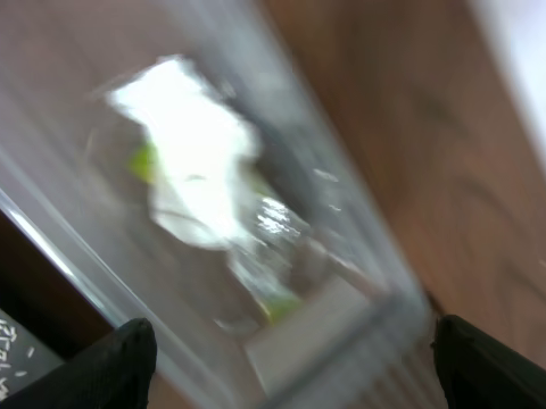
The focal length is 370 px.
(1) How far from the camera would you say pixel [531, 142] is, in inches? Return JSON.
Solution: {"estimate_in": 14.2}
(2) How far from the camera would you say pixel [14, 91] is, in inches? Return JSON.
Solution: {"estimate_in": 9.1}
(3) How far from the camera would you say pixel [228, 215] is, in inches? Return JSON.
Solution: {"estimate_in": 9.6}
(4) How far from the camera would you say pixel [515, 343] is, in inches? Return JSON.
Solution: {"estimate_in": 15.3}
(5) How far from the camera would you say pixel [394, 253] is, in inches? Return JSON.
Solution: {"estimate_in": 12.5}
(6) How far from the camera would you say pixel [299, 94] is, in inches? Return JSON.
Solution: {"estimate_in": 11.2}
